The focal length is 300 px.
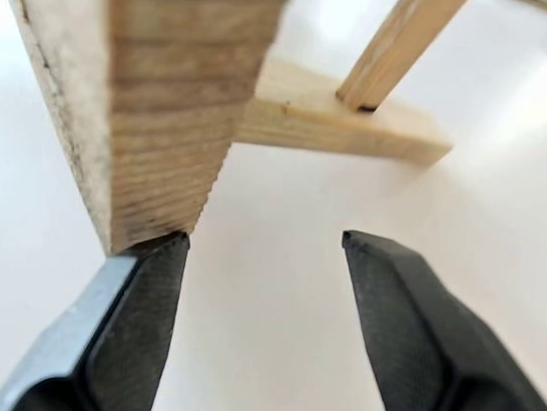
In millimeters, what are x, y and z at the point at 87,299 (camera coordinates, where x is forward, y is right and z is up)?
(60, -37, -19)

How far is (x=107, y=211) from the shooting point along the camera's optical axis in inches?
2.94

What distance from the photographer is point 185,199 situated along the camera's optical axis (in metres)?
0.08

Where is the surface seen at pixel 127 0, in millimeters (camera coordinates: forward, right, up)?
(41, -19, 27)

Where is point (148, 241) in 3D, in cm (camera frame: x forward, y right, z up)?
(8.4, -3.4, -1.0)

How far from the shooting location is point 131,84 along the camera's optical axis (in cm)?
5.2

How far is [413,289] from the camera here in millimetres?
63

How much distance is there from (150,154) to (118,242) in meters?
0.03

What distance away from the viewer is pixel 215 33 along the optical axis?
0.166 ft

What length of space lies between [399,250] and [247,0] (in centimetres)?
6.2

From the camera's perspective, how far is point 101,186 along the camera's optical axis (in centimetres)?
7.2

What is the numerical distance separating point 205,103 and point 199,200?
0.03 m

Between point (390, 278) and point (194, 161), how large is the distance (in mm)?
53

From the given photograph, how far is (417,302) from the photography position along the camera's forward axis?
0.197 feet

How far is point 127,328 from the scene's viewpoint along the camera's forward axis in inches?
2.41

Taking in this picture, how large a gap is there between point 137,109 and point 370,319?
76 mm

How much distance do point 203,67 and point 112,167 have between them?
2.8cm

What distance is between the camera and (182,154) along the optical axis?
2.75 inches
